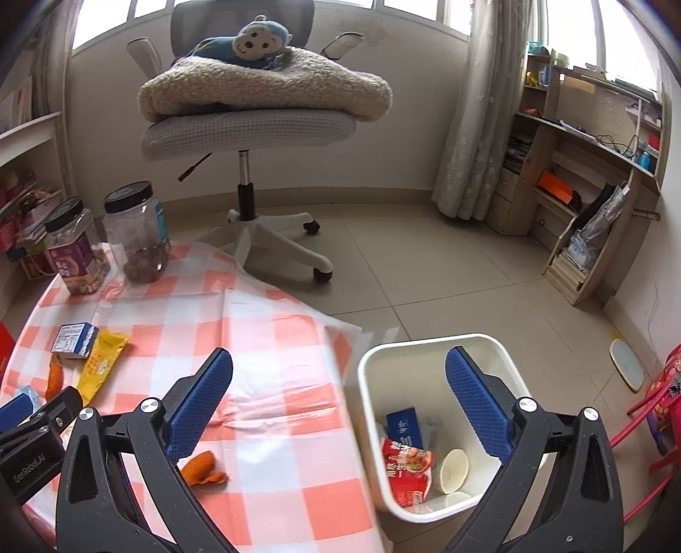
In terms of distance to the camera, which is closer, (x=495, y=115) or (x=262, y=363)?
(x=262, y=363)

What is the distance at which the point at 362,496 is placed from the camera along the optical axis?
0.181 metres

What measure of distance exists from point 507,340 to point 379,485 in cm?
70.1

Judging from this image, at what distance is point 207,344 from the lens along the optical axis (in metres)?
0.300

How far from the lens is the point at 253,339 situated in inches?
12.39

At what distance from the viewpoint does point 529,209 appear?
122.9 cm

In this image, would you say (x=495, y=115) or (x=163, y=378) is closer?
(x=163, y=378)

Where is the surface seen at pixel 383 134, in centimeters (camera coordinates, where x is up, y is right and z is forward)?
(73.1, 21.9, 118.1)

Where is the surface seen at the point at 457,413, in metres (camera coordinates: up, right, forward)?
(-0.249, 0.215, 0.401)

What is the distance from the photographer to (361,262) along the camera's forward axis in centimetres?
94.5

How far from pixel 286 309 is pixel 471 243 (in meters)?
1.084

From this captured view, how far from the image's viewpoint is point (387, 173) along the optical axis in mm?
1327

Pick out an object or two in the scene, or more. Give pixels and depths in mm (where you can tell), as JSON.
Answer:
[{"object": "wooden desk", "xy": [587, 179]}, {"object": "white bin", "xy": [442, 425], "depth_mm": 433}, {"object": "red noodle packet", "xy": [406, 472], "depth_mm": 312}, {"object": "office chair", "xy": [255, 114], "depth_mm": 400}]

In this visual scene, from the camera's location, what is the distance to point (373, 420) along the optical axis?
24.0cm

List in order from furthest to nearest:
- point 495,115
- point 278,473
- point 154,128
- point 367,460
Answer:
1. point 495,115
2. point 154,128
3. point 367,460
4. point 278,473

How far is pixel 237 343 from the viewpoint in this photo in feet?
1.005

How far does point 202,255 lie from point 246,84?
13.25 inches

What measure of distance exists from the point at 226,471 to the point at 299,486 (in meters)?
0.072
